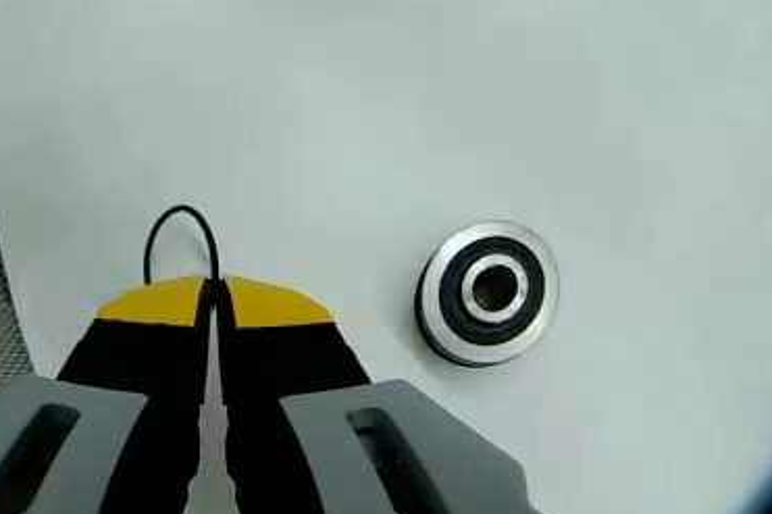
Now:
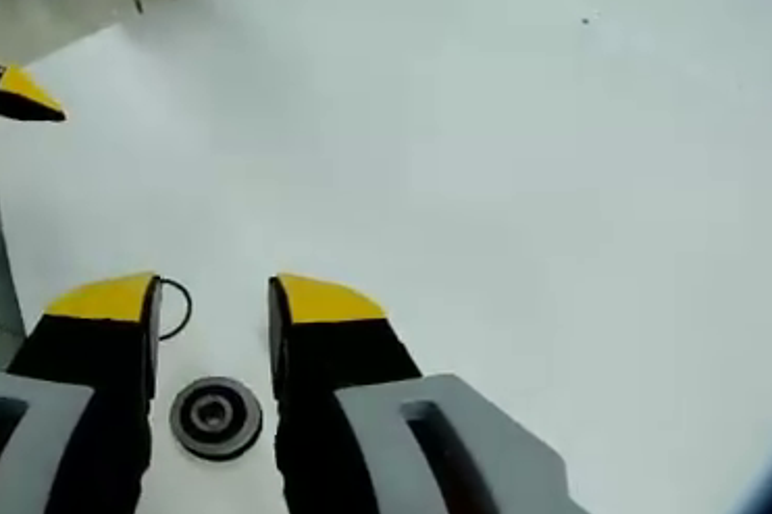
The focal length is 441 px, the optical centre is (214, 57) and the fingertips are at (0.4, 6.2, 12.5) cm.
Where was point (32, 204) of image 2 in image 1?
[19, 109]
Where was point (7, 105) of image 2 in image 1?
out of view
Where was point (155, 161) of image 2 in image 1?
[173, 28]
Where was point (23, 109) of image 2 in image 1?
out of view
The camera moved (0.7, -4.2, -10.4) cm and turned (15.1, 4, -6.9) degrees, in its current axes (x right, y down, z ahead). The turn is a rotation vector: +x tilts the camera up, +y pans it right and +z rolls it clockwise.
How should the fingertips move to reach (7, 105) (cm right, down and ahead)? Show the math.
In image 1: out of view, so can't triangulate
Estimated depth ≈ 25.2 cm
Right of the camera ≈ -12.9 cm
Down from the camera ≈ 2.9 cm
Offset = (right, down, depth) - fingertips = (-12.9, 2.9, 25.2) - (0.4, 6.2, 12.5) = (-13.3, -3.3, 12.7) cm
Between the fingers? no
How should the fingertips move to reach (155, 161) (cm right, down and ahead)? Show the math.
In image 1: (173, 28)
Lens distortion: too large to triangulate
Estimated depth ≈ 34.4 cm
Right of the camera ≈ -4.8 cm
Down from the camera ≈ 8.3 cm
Offset = (right, down, depth) - fingertips = (-4.8, 8.3, 34.4) - (0.4, 6.2, 12.5) = (-5.2, 2.1, 21.9) cm
Between the fingers? no
